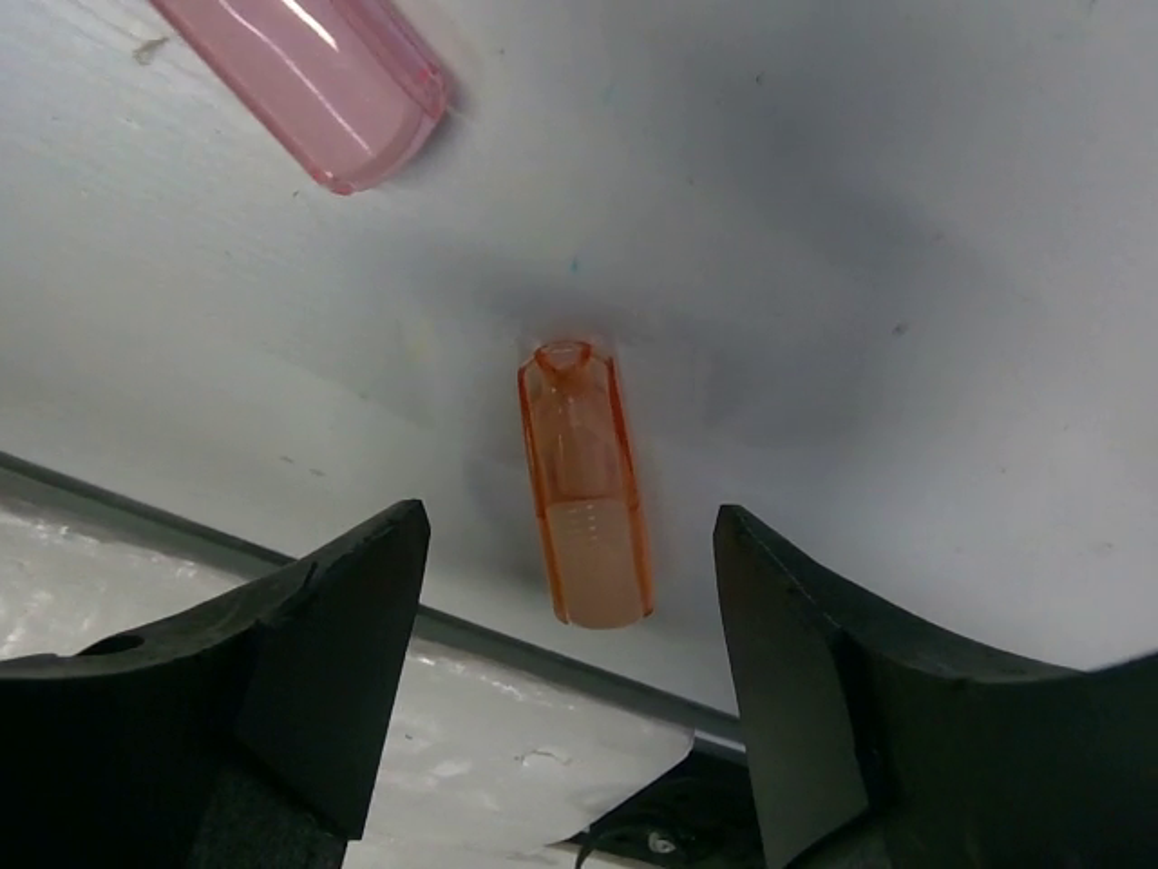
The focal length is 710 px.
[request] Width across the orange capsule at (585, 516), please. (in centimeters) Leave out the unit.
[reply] 2.4
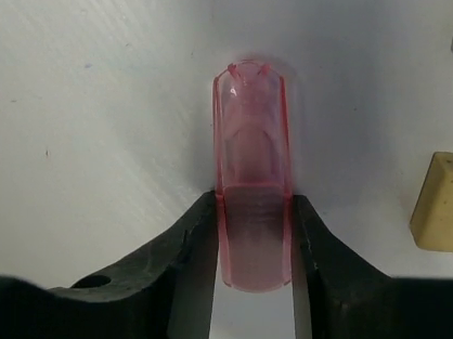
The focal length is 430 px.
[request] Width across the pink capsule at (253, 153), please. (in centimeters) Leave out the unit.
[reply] 2.4
